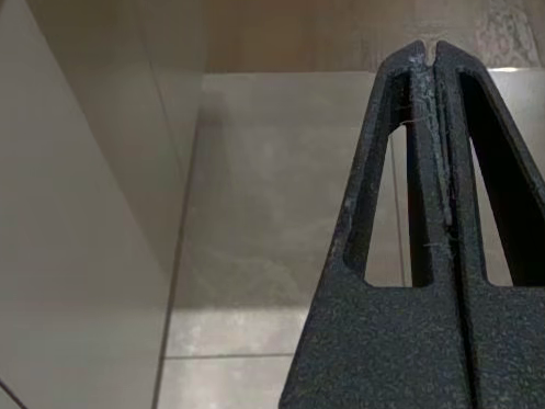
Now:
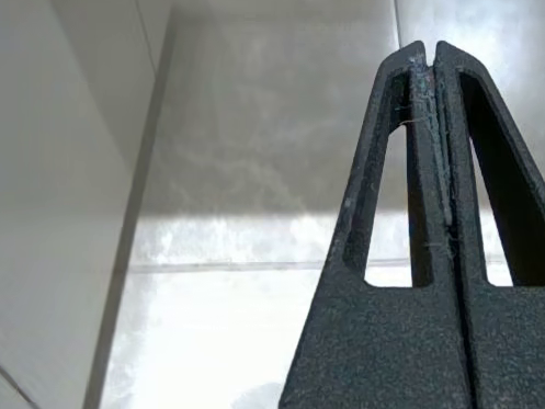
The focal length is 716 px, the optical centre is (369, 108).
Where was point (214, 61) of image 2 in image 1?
[232, 163]
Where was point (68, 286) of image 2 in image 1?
[129, 395]
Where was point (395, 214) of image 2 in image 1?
hidden
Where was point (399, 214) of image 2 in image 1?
hidden
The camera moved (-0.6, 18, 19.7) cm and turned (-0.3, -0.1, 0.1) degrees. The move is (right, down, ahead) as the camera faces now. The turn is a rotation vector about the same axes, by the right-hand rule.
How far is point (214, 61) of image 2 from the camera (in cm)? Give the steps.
Same point in image 1: (232, 163)
Lens distortion: small
With the camera's turn undone = (232, 163) rotated by (0.3, 0.1, -0.1) degrees = (233, 159)
Shift in y = 159 - 61 = 98 px
Pixels from centre = 159 - 108 = 51 px
Depth = (focal length * move down - pixels from centre * move ahead) / shift = (716 * 18 - 51 * 19.7) / 98 = (12888 - 1004.7) / 98 = 11883.3 / 98 = 121.3 cm
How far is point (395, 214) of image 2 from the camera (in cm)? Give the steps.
Same point in image 1: hidden, so can't triangulate
Depth by eye ≈ 98.2 cm
